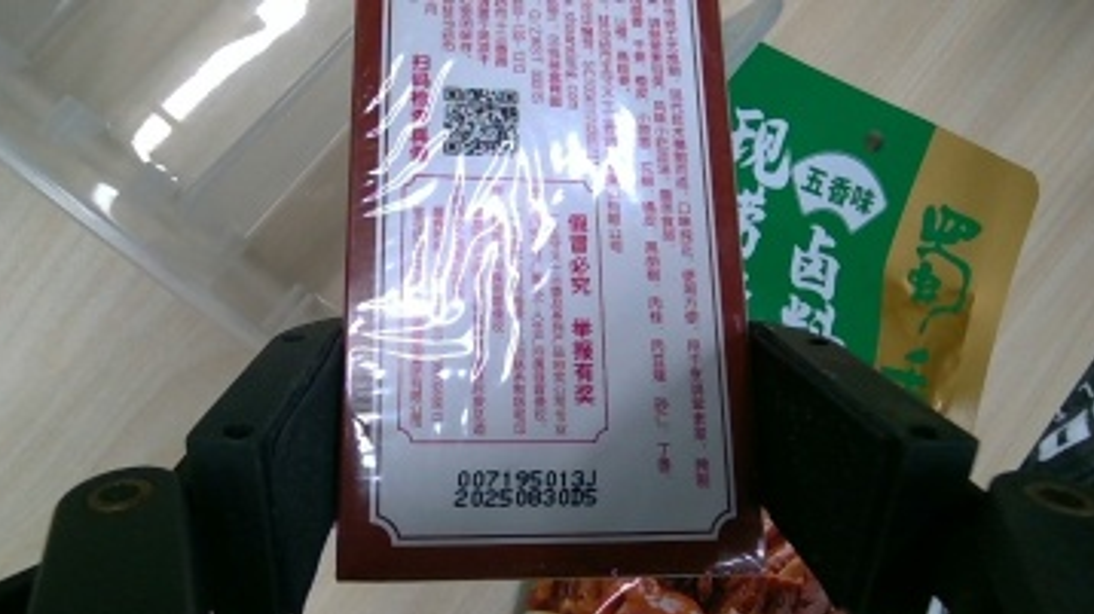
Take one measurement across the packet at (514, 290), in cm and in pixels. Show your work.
True size ≈ 5.3 cm
Endpoints: (349, 290), (741, 290)
Size in pixels = 741 − 349 = 392 px
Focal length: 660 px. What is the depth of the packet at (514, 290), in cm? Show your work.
Distance = focal length × true size ÷ size in pixels = 660 × 5.3 ÷ 392 = 8.9 cm
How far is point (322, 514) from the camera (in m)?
0.08
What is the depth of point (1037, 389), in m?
0.26
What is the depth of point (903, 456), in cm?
6.5
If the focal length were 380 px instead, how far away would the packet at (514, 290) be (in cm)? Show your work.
Distance = focal length × true size ÷ size in pixels = 380 × 5.3 ÷ 392 = 5.1 cm
